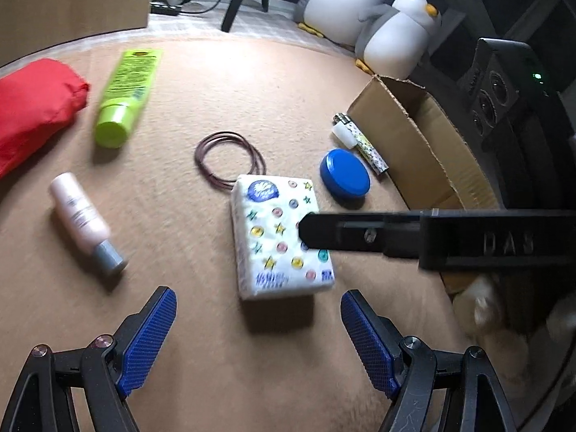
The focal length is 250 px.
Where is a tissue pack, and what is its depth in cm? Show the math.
Location: (278, 236)
Endpoints: (277, 176), (287, 297)
Span in the image = √((287 - 277)² + (297 - 176)²) = 121 px
Actual span ≈ 7.6 cm
Depth = focal length × actual span / span in the image = 250 × 7.6 / 121 = 15.7 cm
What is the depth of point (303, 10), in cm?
36.5
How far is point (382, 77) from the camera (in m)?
0.235
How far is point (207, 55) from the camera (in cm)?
24.4
